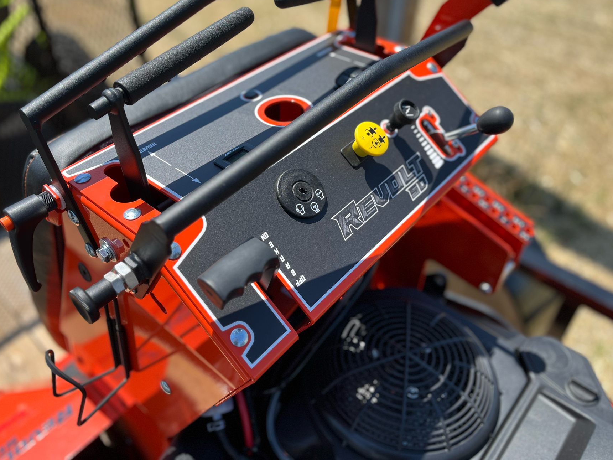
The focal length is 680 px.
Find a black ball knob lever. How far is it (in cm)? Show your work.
Pixel: (486, 124)
Edge pixels: (444, 137), (513, 115)
Span in pixels = √((513 − 444)² + (137 − 115)²) = 72 px
Actual span ≈ 8.6 cm
Depth = focal length × actual span ÷ span in pixels = 680 × 8.6 ÷ 72 = 81.2 cm
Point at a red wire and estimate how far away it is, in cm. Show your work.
Pixel: (244, 419)
Edge pixels: (239, 392), (250, 448)
Span in pixels = √((250 − 239)² + (448 − 392)²) = 57 px
Actual span ≈ 7.2 cm
Depth = focal length × actual span ÷ span in pixels = 680 × 7.2 ÷ 57 = 85.9 cm
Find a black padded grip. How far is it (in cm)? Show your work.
Pixel: (183, 56)
Edge pixels: (124, 91), (253, 12)
Span in pixels = √((253 − 124)² + (91 − 12)²) = 151 px
Actual span ≈ 15.0 cm
Depth = focal length × actual span ÷ span in pixels = 680 × 15.0 ÷ 151 = 67.5 cm
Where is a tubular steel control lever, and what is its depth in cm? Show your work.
Pixel: (247, 170)
Edge pixels: (74, 305), (465, 20)
Span in pixels = √((465 − 74)² + (305 − 20)²) = 484 px
Actual span ≈ 44.7 cm
Depth = focal length × actual span ÷ span in pixels = 680 × 44.7 ÷ 484 = 62.8 cm
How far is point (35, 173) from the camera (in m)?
0.782
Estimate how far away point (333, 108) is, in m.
0.671
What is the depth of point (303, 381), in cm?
88.3
